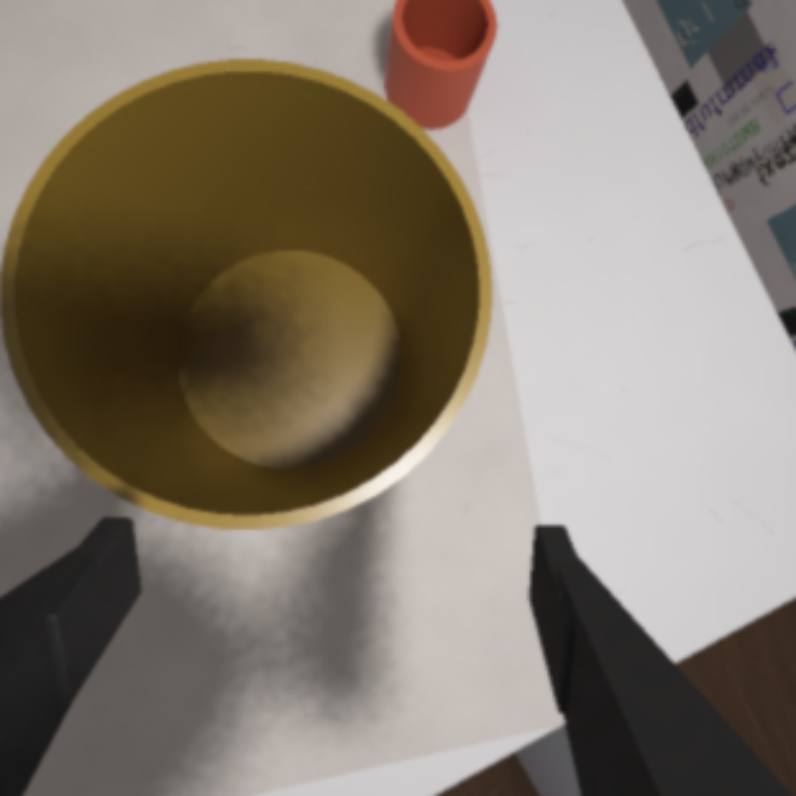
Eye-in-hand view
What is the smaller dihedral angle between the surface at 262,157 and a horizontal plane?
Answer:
~88°
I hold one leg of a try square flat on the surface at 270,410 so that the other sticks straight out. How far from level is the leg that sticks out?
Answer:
~90°
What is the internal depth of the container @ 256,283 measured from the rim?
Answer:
~147 mm
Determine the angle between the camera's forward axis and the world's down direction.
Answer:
~7°
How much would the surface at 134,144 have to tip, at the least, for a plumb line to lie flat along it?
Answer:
~0°
